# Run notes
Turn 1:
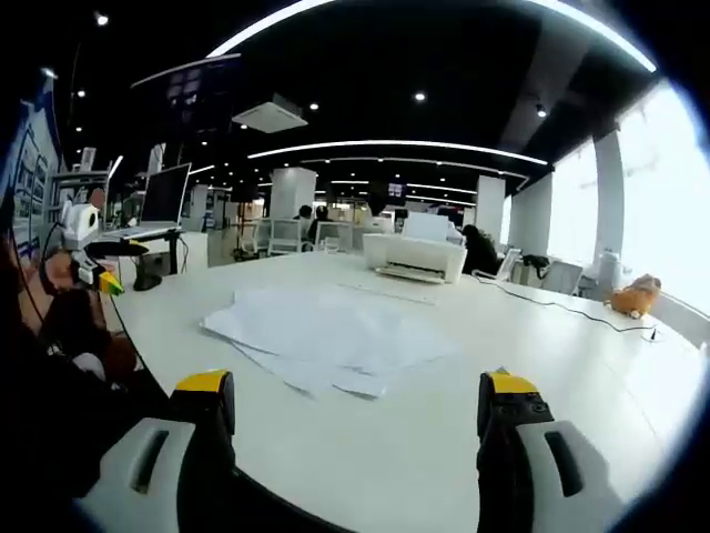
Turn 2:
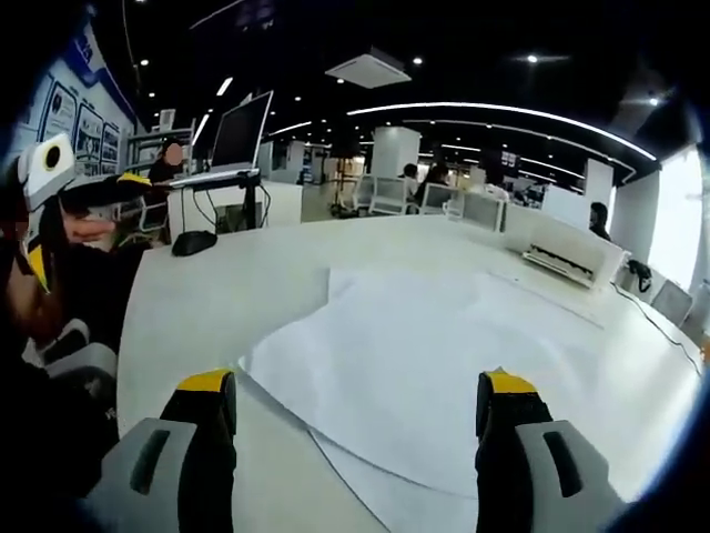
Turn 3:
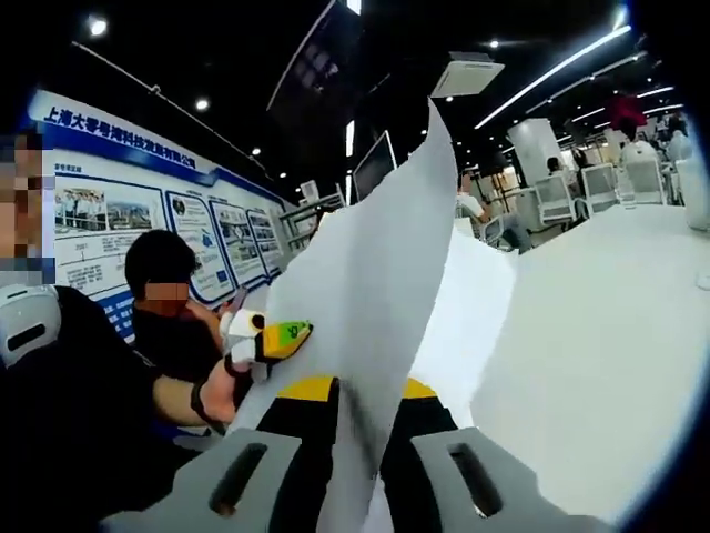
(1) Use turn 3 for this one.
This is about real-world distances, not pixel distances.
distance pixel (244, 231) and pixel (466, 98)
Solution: 167.4 inches or so.
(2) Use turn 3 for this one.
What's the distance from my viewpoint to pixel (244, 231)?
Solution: 116.1 inches.
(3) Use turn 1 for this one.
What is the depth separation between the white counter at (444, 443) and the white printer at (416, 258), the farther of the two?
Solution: The gap is 29.4 inches.
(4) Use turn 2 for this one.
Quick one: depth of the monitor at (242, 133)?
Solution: About 21.9 inches.
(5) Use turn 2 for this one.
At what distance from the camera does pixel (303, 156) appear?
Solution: It's roughly 177.9 inches from the lens.
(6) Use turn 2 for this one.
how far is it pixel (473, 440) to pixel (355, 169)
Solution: Straight line: 205.3 inches.
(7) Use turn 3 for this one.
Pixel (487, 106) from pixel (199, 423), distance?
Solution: Estimated: 206.7 inches.
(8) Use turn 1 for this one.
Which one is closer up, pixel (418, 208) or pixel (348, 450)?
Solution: Pixel (348, 450) sits closer.
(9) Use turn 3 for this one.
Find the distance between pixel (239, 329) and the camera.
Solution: I'd say 9.9 inches.
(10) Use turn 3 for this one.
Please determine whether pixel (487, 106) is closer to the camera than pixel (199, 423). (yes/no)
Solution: No.
